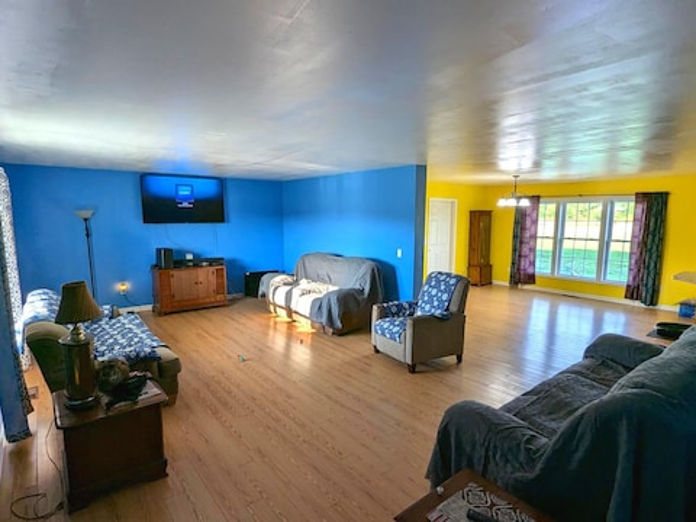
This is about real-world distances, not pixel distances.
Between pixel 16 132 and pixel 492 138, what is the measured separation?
12.7 feet

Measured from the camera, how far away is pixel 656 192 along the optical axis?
6523 mm

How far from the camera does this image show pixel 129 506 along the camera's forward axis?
211cm

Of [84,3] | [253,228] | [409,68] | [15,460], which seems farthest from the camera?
[253,228]

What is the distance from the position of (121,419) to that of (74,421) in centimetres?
23

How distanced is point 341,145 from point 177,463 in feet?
9.23

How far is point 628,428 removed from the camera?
1.38 metres

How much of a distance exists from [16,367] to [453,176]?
5990mm

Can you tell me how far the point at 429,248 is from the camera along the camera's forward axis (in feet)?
26.4

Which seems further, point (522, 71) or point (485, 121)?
point (485, 121)

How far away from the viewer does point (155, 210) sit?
611 cm

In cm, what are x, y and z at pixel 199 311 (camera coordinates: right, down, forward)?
(-242, 81, 622)

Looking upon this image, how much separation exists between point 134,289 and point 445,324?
4.89m

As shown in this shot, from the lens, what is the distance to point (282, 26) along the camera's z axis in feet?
4.35

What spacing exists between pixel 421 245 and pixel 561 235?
4.23m

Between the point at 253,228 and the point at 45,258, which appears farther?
the point at 253,228

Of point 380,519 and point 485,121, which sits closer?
point 380,519

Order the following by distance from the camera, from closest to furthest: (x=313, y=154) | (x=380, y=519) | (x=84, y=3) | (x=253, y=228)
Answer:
(x=84, y=3) → (x=380, y=519) → (x=313, y=154) → (x=253, y=228)

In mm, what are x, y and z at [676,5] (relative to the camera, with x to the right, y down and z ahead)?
(993, -776, 1208)

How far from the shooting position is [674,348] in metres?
2.02

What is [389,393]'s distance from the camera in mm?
3466

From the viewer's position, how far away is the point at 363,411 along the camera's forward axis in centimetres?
315

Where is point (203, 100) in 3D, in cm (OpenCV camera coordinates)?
(-83, -92, 220)
